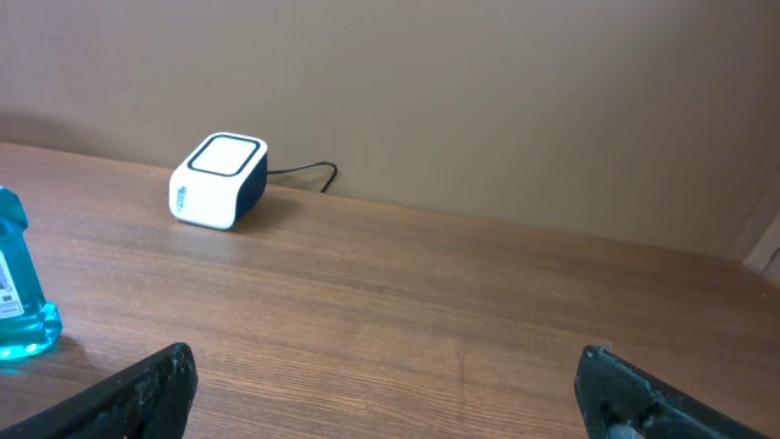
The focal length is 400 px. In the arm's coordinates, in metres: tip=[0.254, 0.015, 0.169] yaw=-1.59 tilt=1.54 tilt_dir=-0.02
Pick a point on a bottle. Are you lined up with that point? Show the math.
Bottle: at (31, 323)
Going straight down, the gripper lands: below the picture
Error right in the picture ≈ -0.240 m
Error up in the picture ≈ 0.149 m
Picture right, in the arm's axes = (cos(yaw), sin(yaw)) = (cos(-1.59), sin(-1.59)) = (-0.019, -1.000)
Picture up, in the arm's axes = (-sin(yaw), cos(yaw)) = (1.000, -0.019)
Move = error right * picture right + error up * picture up = -0.240 * (-0.019, -1.000) + 0.149 * (1.000, -0.019) = (0.154, 0.237) m
Target = tip + move = (0.254, 0.015) + (0.154, 0.237) = (0.408, 0.252) m
Distance to move = sqrt(0.154^2 + 0.237^2) = 0.283 m
Lined up (within 0.02 m)? 0.283 >= 0.02, so no
